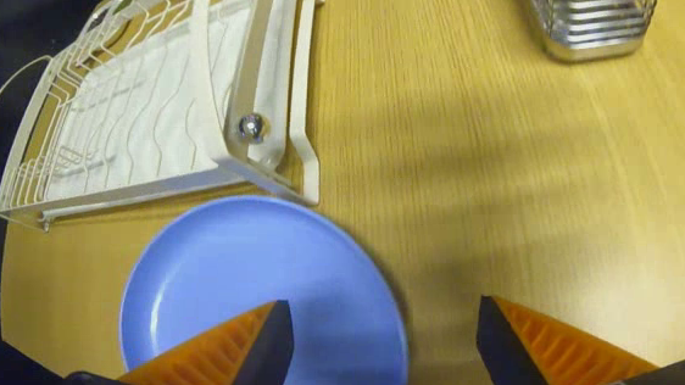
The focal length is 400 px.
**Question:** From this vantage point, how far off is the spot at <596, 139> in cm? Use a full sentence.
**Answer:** The distance from the camera to the spot at <596, 139> is 19.6 centimeters.

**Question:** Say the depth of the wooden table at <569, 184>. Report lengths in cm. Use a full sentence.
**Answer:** In camera coordinates, the wooden table at <569, 184> has a depth of 19.6 centimeters.

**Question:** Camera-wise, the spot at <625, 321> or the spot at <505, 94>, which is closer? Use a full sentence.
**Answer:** In the depth comparison of the spot at <625, 321> and the spot at <505, 94>, the closer one is the spot at <625, 321>.

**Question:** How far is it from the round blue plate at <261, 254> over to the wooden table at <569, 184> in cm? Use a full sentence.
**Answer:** From the round blue plate at <261, 254> to the wooden table at <569, 184> it is 18.9 centimeters.

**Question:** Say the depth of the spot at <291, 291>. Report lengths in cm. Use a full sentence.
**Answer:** The range from the camera to the spot at <291, 291> is 23.1 centimeters.

